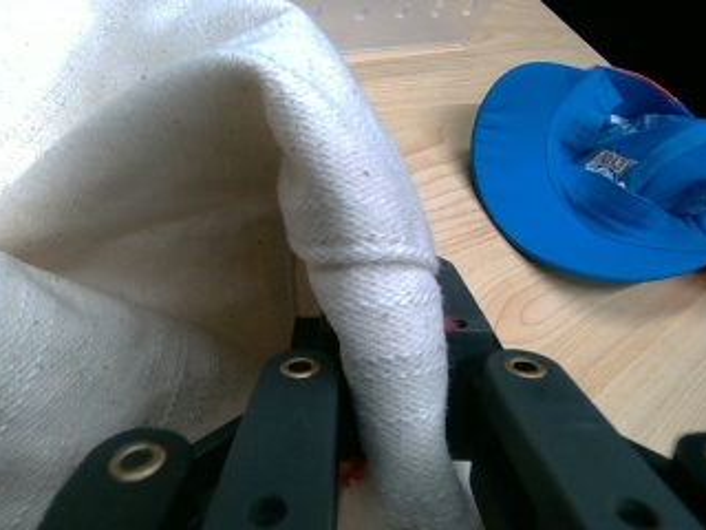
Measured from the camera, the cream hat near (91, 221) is 11.1 cm away.
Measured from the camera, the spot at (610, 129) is 34.2 cm away.
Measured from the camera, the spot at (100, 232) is 11.5 cm away.
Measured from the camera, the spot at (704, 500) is 5.5 cm away.
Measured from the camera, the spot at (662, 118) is 36.8 cm away.
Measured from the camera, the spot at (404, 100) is 31.2 cm away.
